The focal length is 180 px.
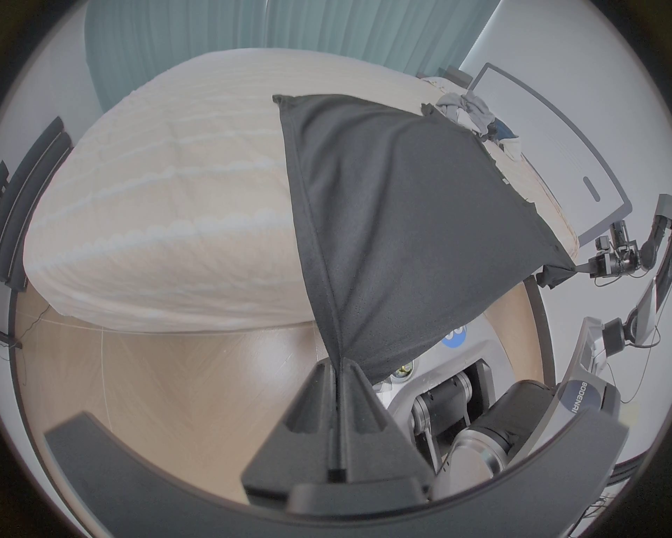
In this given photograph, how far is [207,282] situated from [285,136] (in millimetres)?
205

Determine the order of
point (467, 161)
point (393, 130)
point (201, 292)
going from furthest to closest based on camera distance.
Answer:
point (467, 161) → point (393, 130) → point (201, 292)

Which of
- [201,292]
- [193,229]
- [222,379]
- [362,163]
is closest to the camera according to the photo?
[193,229]

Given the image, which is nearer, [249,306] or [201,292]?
[201,292]

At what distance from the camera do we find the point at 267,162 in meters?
0.177

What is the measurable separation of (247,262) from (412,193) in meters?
0.208

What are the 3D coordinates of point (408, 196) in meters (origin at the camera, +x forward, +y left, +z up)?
(0.208, -0.091, 0.090)

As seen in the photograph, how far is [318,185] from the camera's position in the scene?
18.1 cm

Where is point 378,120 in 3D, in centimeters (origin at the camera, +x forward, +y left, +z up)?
(27.4, -8.0, 27.5)

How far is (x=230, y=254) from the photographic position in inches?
5.96

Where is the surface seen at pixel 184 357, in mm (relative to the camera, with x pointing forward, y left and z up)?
(404, 441, -258)

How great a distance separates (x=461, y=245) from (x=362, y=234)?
14.7 centimetres

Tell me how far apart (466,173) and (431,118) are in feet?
0.798

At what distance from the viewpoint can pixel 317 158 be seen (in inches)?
7.60

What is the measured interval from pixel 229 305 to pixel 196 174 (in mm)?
171

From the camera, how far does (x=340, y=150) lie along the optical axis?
0.692ft

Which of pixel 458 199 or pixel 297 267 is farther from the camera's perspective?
pixel 458 199

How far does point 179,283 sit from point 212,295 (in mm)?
43

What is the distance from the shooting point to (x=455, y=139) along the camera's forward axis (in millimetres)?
355

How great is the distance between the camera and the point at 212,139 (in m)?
0.177

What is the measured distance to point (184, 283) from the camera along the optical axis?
16.0cm

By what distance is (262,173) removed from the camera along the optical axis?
0.170m

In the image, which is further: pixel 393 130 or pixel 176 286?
pixel 393 130
